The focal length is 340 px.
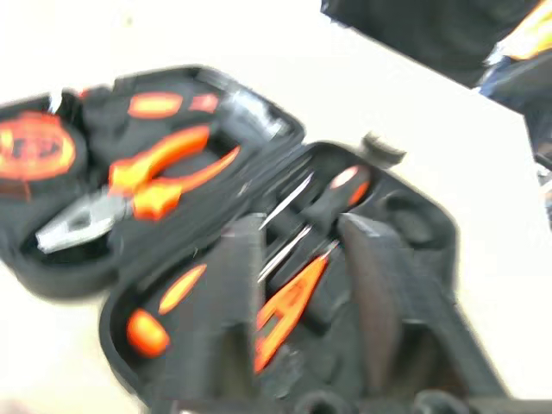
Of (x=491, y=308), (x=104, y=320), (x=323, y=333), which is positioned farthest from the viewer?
(x=491, y=308)

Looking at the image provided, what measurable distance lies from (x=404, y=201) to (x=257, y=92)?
0.16 meters

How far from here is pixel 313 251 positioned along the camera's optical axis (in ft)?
0.69

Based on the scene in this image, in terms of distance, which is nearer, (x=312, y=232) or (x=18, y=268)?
(x=18, y=268)

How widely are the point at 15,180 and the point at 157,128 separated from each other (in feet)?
0.32

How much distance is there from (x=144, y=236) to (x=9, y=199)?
0.231 feet

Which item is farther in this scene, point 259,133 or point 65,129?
point 259,133

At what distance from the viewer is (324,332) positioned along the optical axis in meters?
0.18

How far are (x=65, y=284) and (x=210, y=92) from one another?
0.682ft

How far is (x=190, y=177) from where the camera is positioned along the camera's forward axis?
227mm

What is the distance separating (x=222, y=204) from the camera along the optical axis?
0.21m

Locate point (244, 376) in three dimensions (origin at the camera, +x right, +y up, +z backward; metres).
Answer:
(-0.006, -0.034, -0.068)

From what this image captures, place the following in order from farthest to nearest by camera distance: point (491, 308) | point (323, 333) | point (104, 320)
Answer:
point (491, 308), point (323, 333), point (104, 320)

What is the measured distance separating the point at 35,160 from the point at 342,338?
7.74 inches

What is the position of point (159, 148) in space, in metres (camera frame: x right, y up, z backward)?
(-0.078, 0.039, -0.225)

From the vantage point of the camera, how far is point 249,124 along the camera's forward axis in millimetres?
285

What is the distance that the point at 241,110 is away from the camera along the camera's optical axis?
292 millimetres

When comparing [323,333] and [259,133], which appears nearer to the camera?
[323,333]

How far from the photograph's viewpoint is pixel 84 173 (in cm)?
20.0

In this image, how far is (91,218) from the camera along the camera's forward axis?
0.17 m

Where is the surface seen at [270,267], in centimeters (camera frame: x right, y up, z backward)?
(-0.3, -3.5, -19.7)

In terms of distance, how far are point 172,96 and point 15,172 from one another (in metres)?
0.13

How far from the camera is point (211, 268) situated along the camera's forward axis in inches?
2.89
